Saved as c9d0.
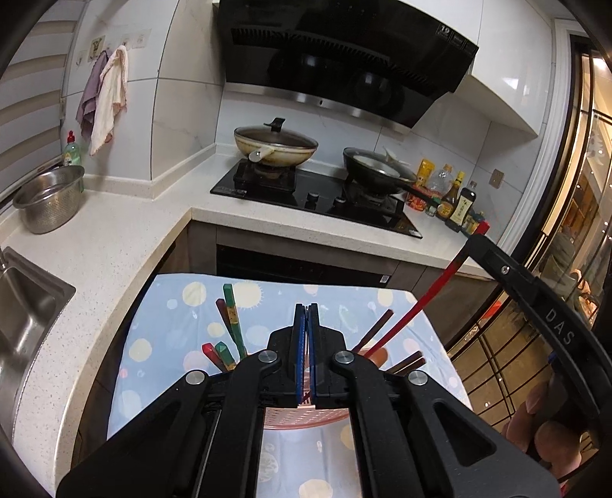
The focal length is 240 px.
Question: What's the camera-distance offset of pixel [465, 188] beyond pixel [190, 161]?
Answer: 13.2 cm

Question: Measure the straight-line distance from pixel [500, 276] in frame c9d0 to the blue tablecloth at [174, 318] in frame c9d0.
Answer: 47.1 cm

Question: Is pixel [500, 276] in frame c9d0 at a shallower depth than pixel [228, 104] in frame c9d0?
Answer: yes

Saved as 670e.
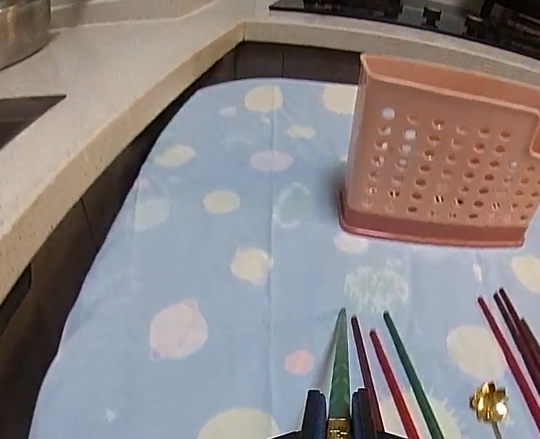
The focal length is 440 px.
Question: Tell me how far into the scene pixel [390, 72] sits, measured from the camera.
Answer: 33.6 cm

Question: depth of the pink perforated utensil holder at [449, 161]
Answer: 32.0 cm

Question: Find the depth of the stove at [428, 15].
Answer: 80.7 cm

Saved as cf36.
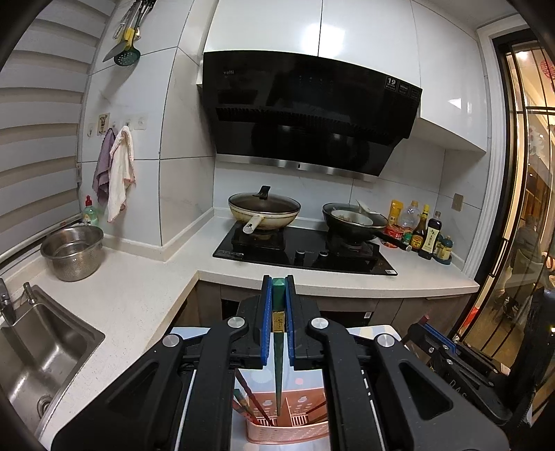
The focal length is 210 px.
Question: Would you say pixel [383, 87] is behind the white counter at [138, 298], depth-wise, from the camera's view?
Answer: yes

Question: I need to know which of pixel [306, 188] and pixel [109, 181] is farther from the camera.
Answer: pixel [306, 188]

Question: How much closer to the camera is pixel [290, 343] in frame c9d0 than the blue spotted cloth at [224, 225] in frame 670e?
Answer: 29.1 cm

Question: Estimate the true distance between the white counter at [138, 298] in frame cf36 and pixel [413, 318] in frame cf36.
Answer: 105.9 cm

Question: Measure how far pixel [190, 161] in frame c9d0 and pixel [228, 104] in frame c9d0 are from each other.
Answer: 38.9 cm

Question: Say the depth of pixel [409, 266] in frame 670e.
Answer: 34.8 cm

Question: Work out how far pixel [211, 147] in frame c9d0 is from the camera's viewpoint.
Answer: 98.3 cm

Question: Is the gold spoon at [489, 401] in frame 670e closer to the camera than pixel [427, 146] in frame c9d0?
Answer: yes

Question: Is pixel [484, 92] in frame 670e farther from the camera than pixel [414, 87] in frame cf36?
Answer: no

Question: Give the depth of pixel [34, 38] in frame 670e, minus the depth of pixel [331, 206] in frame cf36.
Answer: -35.0 cm

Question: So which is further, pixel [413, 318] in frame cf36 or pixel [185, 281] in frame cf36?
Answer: pixel [413, 318] in frame cf36

